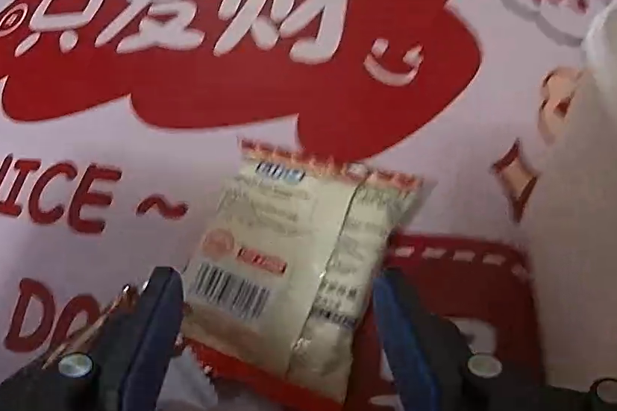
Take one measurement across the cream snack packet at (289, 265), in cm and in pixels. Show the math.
True size: about 6.9 cm
Edges: (252, 365), (328, 163)
Size in the image = sqrt((328 - 252)^2 + (365 - 163)^2) = 216 px
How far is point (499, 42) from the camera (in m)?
0.189
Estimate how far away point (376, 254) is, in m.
0.133
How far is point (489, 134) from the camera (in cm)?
16.5
